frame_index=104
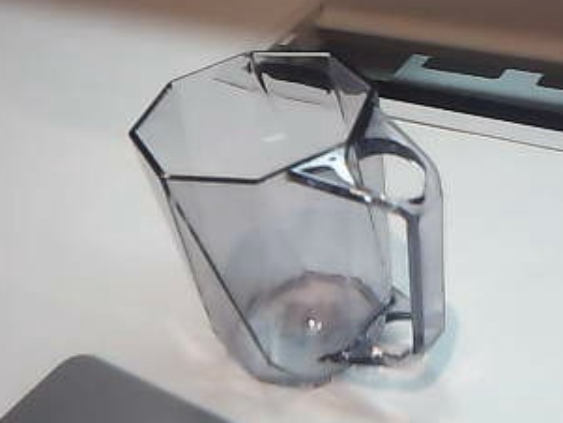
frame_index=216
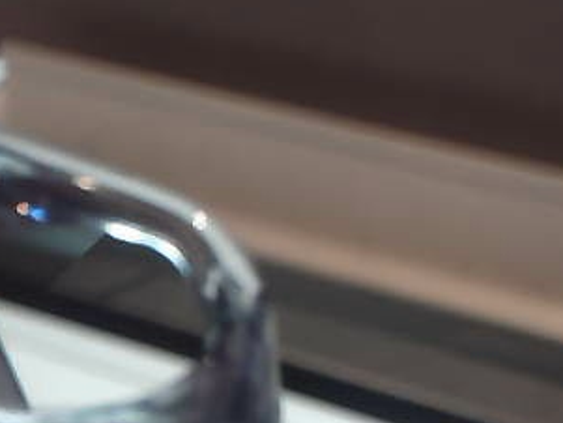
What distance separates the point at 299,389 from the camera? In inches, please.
Approx. 12.1 inches
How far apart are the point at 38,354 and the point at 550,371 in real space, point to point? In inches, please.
Approx. 7.6 inches
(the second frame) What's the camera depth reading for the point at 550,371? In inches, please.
Approx. 12.3 inches
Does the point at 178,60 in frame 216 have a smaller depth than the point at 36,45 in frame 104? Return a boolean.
True
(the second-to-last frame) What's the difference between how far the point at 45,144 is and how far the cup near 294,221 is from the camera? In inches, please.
Approx. 9.2 inches
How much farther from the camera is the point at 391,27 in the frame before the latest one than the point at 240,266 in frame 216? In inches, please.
6.7 inches
